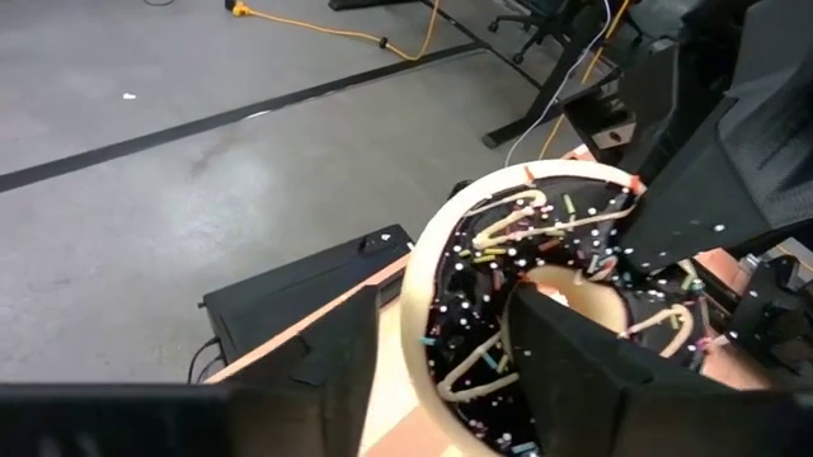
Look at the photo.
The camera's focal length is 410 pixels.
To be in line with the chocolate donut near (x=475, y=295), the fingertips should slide 0.7 centimeters to the right.
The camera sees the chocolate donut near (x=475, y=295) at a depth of 11.1 centimeters.
